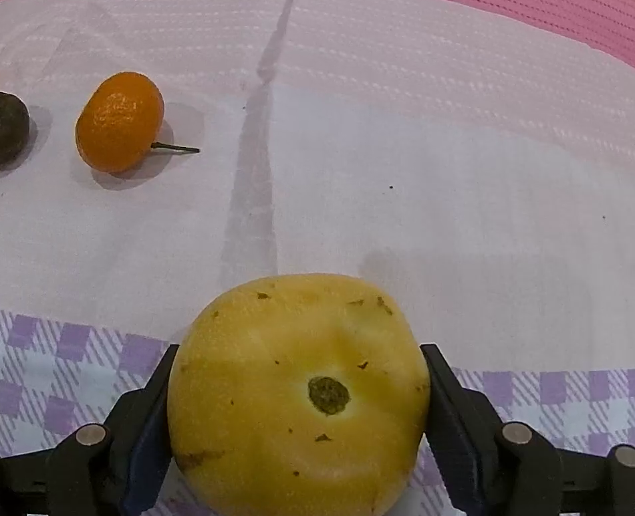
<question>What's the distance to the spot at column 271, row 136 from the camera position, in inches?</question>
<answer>about 6.3 in</answer>
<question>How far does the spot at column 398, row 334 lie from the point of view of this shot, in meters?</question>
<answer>about 0.096 m</answer>
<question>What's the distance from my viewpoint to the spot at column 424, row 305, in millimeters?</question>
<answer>about 137 mm</answer>
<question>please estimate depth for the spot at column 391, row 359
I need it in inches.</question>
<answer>about 3.6 in</answer>
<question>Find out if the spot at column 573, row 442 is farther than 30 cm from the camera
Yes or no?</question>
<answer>no</answer>
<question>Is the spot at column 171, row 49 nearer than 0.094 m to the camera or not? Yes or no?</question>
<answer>no</answer>
